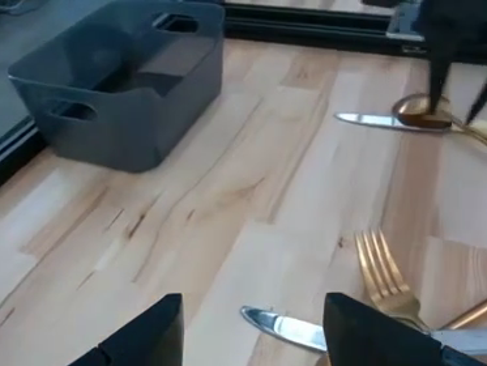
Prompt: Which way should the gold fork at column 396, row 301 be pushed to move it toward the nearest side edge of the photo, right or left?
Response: right

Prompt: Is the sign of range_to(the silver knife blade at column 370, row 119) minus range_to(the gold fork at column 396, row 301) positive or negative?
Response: positive

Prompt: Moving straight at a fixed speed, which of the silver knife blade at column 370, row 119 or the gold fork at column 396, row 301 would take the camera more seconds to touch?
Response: the silver knife blade

